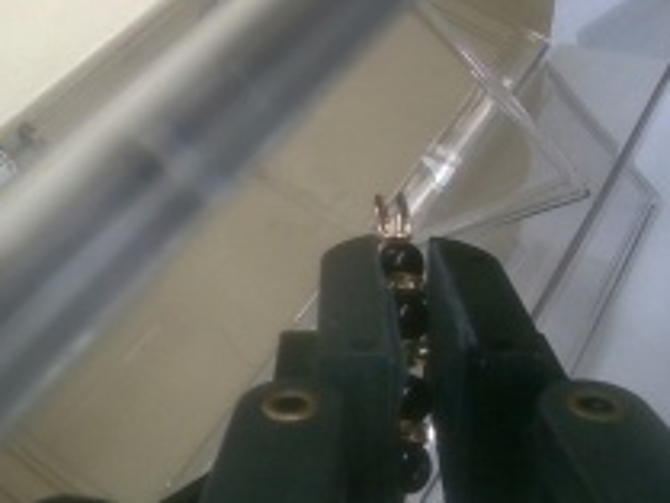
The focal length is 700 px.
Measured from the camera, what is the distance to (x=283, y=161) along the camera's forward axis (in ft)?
0.80

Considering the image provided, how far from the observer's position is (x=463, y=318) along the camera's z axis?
87 millimetres

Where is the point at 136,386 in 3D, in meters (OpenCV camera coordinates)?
(-0.056, 0.038, 0.198)

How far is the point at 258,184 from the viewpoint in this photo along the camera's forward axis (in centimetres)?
23.7

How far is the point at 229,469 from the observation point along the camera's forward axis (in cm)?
6.1

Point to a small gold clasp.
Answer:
[392, 209]

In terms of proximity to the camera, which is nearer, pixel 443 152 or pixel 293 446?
pixel 293 446

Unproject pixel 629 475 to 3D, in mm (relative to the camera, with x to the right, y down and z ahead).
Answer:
(25, 19, 58)

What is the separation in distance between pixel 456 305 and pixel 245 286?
0.438 ft

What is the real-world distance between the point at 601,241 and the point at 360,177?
0.22 meters

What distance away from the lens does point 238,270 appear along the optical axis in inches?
8.64

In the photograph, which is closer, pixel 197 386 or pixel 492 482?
pixel 492 482

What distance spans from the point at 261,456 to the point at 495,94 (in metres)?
0.24

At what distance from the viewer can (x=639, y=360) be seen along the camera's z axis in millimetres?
366

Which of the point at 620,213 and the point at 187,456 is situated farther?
the point at 620,213

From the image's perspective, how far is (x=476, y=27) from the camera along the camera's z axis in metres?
0.29

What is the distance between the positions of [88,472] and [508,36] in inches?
9.00

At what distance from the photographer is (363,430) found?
0.08 metres
